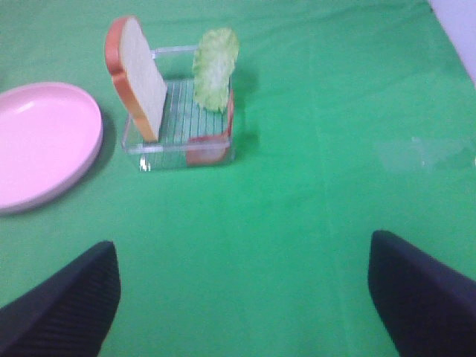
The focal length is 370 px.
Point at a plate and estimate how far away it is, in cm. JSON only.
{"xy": [50, 119], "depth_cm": 53.1}
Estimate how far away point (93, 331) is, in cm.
10.0
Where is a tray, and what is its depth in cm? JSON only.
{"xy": [192, 123], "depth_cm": 51.7}
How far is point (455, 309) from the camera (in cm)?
7.7
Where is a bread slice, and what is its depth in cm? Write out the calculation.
Location: (141, 87)
Endpoints: (113, 22), (159, 128)
Apparent size = sqrt((159 - 113)**2 + (128 - 22)**2) = 116 px
Physical size ~ 14.0 cm
Distance from the camera = focal length * physical size / apparent size = 370 * 14.0 / 116 = 44.7 cm
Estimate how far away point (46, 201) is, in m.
0.440
